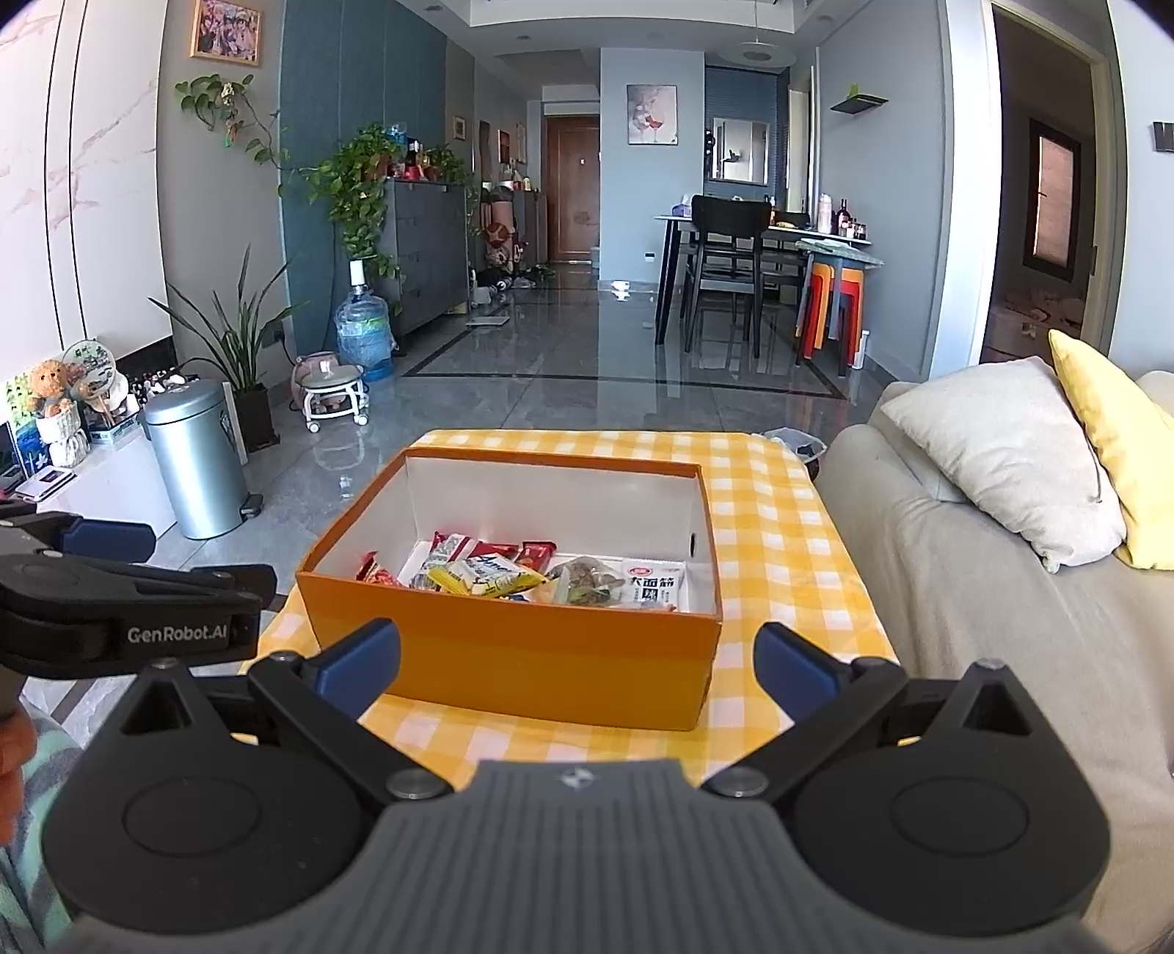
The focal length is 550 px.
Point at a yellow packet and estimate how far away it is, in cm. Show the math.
Position in the image: (486, 574)
Edges: (428, 575), (542, 575)
Apparent size = 542 − 428 = 114 px
Real size ≈ 9.7 cm
Distance = focal length × real size / apparent size = 550 × 9.7 / 114 = 46.8 cm
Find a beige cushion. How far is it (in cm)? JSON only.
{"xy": [1000, 428], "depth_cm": 59.7}
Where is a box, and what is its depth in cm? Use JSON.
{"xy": [564, 664], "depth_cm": 33.9}
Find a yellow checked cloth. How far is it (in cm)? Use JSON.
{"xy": [784, 564], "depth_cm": 53.3}
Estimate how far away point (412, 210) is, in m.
2.57
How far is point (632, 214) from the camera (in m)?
4.29
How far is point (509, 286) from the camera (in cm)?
456.9
